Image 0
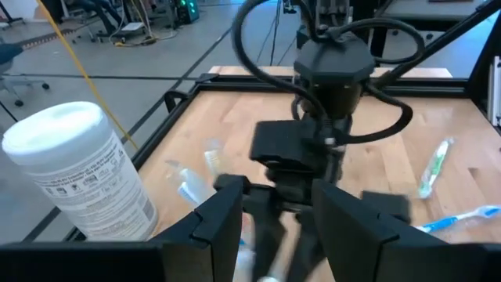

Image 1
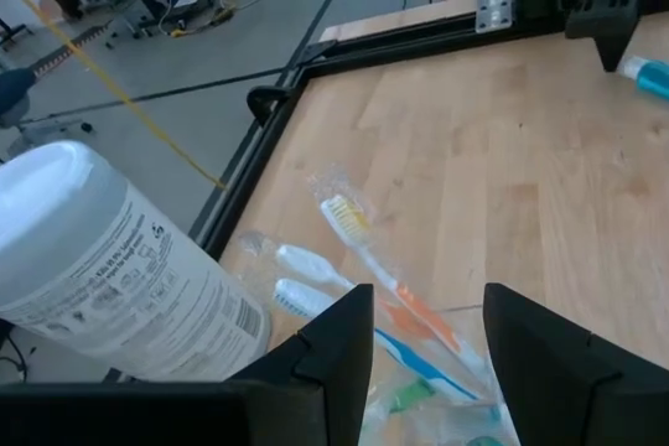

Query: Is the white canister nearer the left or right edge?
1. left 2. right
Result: 1.
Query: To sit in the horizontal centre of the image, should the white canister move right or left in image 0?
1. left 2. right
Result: 2.
